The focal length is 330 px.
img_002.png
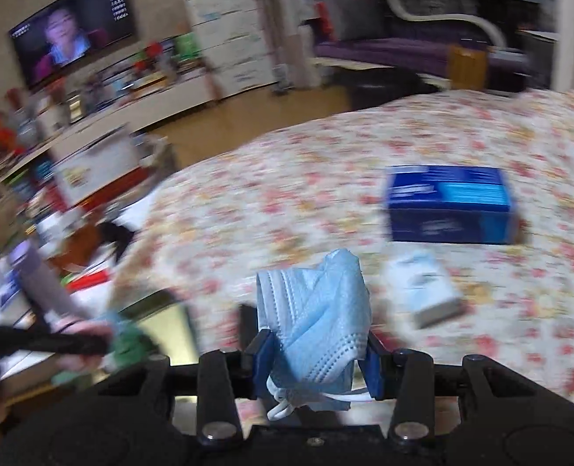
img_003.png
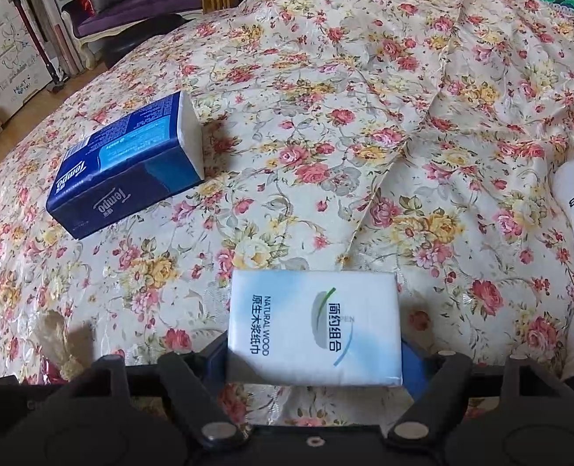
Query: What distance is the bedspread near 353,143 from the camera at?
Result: 274 mm.
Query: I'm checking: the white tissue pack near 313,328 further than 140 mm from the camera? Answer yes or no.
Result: No.
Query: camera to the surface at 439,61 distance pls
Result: 346 mm.
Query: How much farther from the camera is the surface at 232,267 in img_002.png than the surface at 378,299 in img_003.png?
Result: 300 mm.
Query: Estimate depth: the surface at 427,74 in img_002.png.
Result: 1307 mm.
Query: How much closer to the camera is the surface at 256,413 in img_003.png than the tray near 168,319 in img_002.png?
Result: 299 mm.
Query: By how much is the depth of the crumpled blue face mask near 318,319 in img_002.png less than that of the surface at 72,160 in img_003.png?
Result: 144 mm.
